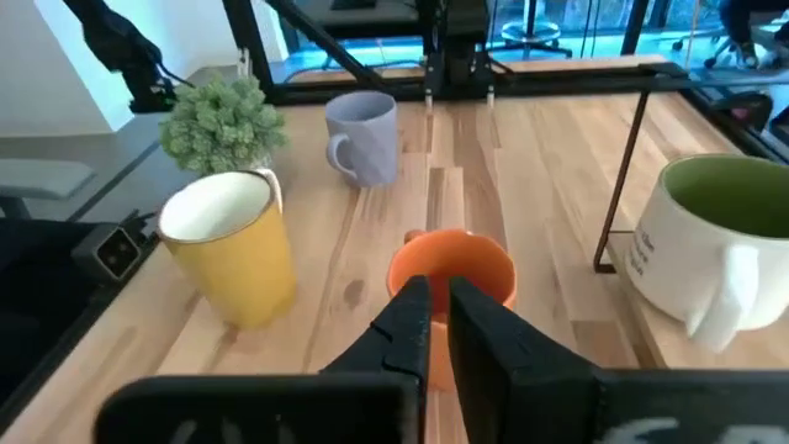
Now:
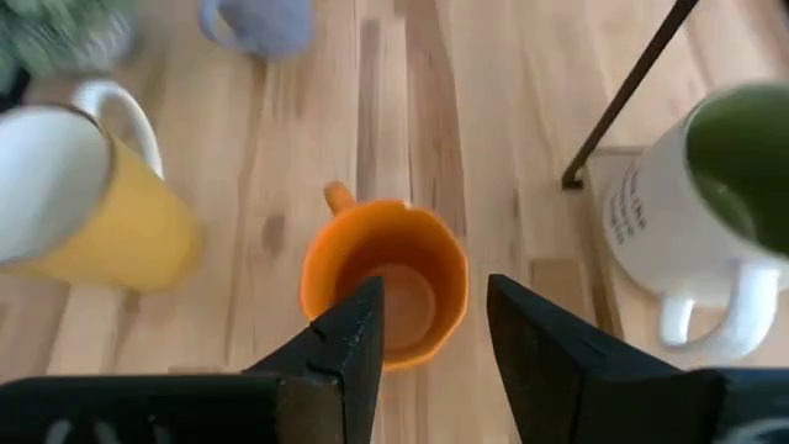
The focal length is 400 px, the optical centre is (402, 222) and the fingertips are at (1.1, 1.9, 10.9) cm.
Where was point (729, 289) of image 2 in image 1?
[720, 269]
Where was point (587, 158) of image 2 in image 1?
[608, 235]
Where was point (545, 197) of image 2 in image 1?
[581, 277]
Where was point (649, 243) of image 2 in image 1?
[662, 265]
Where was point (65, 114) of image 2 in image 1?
[250, 173]
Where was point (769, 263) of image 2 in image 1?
[745, 239]
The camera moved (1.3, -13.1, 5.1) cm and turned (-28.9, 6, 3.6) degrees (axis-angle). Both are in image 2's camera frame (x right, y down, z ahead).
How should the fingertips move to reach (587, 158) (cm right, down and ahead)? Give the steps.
Same point in image 1: (608, 235)
Lens distortion: small
Without the rotation = (608, 235) rotated by (28.9, -6, -3.6) degrees = (573, 9)
Shift in y = 9 - 158 = -149 px
Pixels from centre = 9 - 222 = -213 px
Depth = (focal length · move down - pixels from centre · move ahead) / shift = (400 · (-13.1) - (-213) · 5.1) / (-149) = (-5240 - (-1086.3)) / (-149) = -4153.7 / (-149) = 27.9 cm
Right of the camera = (x - centre x) · depth / focal length = (587 - 402) · 27.9 / 400 = 12.9 cm
Down from the camera = (y - centre y) · depth / focal length = (158 - 222) · 27.9 / 400 = -4.5 cm
Offset = (right, down, depth) - fingertips = (12.9, -4.5, 27.9) - (1.1, 1.9, 10.9) = (11.8, -6.4, 17.0) cm
Between the fingers? no
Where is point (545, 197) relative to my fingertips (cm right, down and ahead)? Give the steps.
Same point in image 1: (581, 277)
Lens distortion: small
Without the rotation = (581, 277) rotated by (28.9, -6, -3.6) degrees = (539, 59)
Shift in y = 59 - 197 = -138 px
Pixels from centre = 59 - 222 = -163 px
Depth = (focal length · move down - pixels from centre · move ahead) / shift = (400 · (-13.1) - (-163) · 5.1) / (-138) = (-5240 - (-831.3)) / (-138) = -4408.7 / (-138) = 31.9 cm
Right of the camera = (x - centre x) · depth / focal length = (545 - 402) · 31.9 / 400 = 11.4 cm
Down from the camera = (y - centre y) · depth / focal length = (197 - 222) · 31.9 / 400 = -2.0 cm
Offset = (right, down, depth) - fingertips = (11.4, -2.0, 31.9) - (1.1, 1.9, 10.9) = (10.3, -3.9, 21.0) cm
Between the fingers? no
